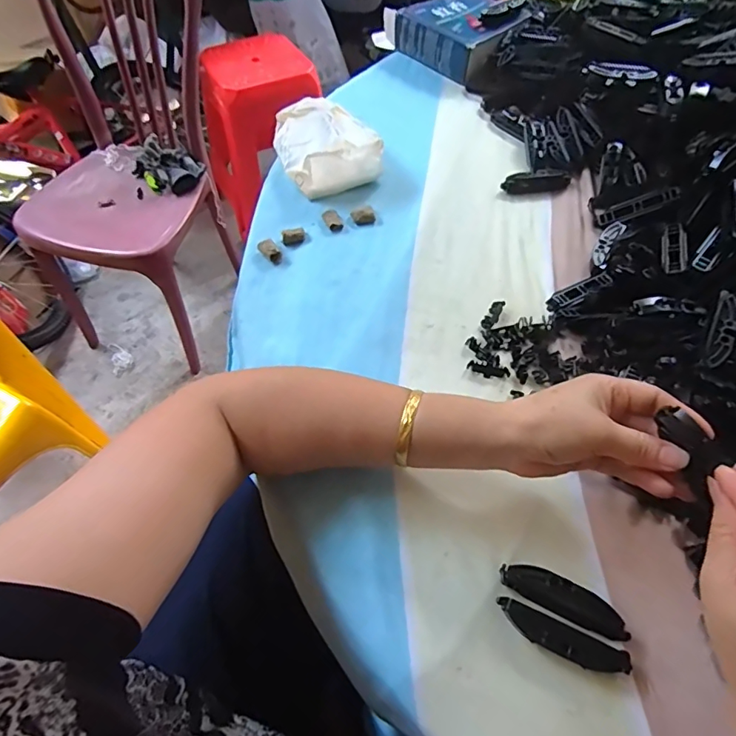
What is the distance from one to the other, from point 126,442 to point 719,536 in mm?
341

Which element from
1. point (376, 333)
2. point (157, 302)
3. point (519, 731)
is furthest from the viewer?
point (157, 302)

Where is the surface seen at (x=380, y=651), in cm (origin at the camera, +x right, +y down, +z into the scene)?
(0.8, 18.2, 30.9)

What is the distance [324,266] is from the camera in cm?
48.7

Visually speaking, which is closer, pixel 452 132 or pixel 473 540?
pixel 473 540

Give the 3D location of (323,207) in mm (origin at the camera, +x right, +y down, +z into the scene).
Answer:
(-49, -177, 532)

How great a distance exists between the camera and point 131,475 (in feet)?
0.919

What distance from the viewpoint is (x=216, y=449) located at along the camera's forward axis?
0.316 meters

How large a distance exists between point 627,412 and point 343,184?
0.379 meters

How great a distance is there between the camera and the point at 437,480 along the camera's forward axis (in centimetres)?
36.0

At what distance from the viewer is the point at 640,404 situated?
0.310 m

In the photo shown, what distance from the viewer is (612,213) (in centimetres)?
51.8

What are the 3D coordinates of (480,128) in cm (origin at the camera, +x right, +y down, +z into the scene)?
(14.4, -30.7, 61.9)

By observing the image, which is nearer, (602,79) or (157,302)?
(602,79)

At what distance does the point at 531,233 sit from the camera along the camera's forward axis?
0.514 m

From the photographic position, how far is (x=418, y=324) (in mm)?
445

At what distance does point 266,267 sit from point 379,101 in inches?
12.63

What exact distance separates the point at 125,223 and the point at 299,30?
1.360 meters

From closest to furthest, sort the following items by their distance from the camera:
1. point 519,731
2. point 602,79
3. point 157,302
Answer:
point 519,731 < point 602,79 < point 157,302

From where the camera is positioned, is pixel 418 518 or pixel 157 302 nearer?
pixel 418 518

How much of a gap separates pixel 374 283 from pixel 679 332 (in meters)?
0.267

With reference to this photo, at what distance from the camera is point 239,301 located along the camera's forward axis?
477mm

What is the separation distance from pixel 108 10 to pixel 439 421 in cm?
144.0
